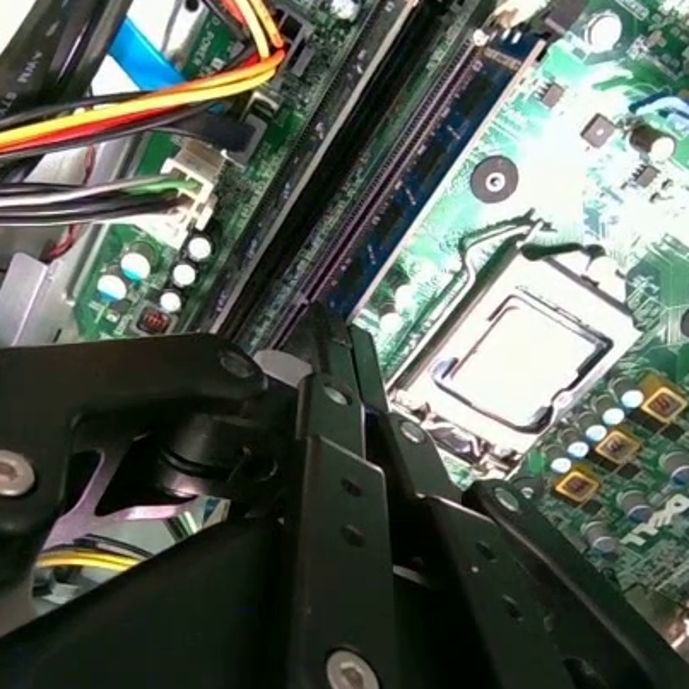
1. How far should the jaws open to grab the square silver processor seen at x=544, y=325? Tell me briefly.
6.2cm or so.
